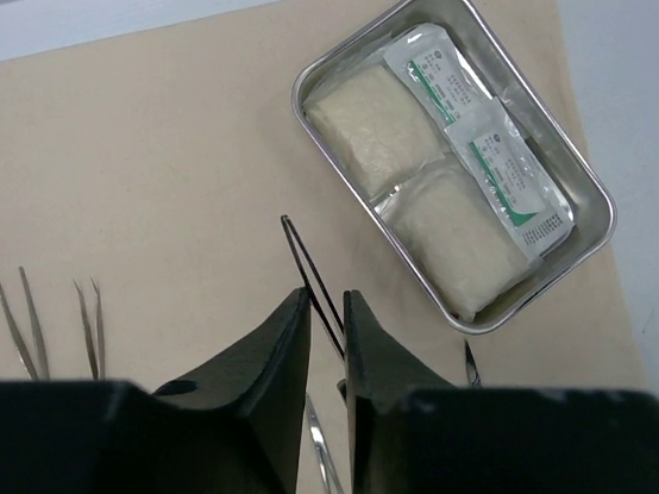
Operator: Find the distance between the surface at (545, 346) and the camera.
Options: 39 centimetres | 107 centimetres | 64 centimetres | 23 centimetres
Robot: 39 centimetres
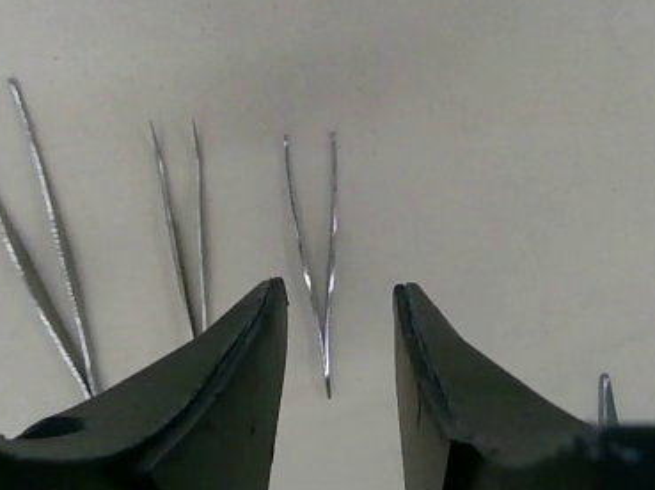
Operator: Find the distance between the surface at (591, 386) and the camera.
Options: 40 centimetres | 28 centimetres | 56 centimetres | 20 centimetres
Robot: 28 centimetres
